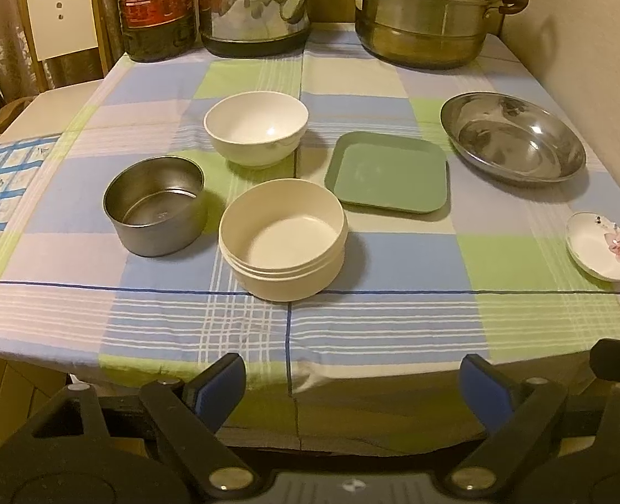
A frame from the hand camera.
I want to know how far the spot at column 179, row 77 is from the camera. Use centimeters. 67.8 centimeters
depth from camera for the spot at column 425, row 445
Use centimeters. 68.9 centimeters
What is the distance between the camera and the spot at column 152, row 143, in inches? 21.5 inches
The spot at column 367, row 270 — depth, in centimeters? 39.6 centimeters
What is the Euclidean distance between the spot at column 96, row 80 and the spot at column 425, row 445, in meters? 1.713 meters
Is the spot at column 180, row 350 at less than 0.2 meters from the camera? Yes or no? no
